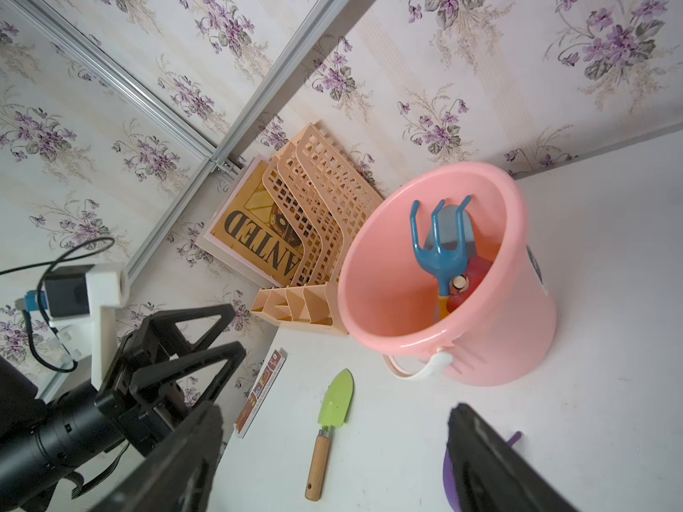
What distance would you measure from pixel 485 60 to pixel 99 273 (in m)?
0.521

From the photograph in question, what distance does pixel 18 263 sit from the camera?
21.00 inches

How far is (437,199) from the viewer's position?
0.363 m

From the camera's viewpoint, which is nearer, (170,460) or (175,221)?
(170,460)

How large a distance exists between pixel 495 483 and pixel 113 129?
2.912 ft

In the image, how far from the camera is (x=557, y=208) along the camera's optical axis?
42.2cm

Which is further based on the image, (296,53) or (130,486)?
(296,53)

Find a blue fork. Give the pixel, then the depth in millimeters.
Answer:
(441,254), 367 millimeters

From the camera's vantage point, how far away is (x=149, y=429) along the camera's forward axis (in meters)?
0.212

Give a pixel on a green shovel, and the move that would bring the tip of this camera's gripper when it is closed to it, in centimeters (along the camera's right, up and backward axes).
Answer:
(337,400), offset (-0.5, -18.3, -40.7)

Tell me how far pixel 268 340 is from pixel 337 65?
680 mm

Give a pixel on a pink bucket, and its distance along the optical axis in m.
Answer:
(505,338), 0.278 m

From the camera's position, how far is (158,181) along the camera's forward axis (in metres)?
0.704

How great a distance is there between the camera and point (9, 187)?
0.536m

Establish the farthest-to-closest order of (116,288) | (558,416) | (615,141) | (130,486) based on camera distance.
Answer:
(615,141) → (558,416) → (116,288) → (130,486)

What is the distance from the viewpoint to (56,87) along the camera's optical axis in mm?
597

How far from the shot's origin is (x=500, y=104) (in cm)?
45.9

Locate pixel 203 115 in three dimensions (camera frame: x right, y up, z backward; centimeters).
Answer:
(-34.7, 32.9, -70.2)

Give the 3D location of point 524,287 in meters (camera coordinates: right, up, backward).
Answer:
(0.164, -0.026, -0.267)

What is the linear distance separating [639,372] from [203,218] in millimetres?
835
